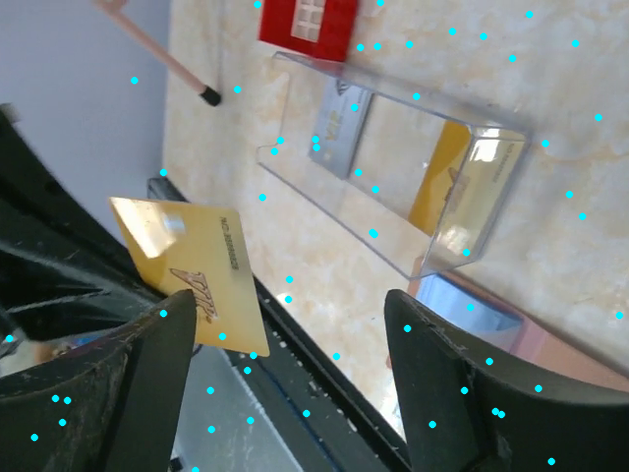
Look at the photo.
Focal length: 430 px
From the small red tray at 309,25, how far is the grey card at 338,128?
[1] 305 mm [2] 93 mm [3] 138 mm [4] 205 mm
2

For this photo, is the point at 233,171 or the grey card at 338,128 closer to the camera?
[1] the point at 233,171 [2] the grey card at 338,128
2

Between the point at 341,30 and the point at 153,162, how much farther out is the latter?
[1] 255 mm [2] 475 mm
2

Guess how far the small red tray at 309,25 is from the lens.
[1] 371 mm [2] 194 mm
1

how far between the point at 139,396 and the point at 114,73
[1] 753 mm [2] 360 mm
1

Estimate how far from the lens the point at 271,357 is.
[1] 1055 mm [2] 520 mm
2

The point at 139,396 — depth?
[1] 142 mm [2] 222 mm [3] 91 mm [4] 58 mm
3

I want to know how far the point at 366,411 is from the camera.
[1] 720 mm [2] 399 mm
2

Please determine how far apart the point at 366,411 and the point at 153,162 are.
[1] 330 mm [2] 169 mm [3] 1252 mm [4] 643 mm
4

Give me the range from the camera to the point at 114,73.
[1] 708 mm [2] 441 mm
1

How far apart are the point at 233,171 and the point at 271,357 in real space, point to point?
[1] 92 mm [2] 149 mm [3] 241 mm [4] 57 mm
3

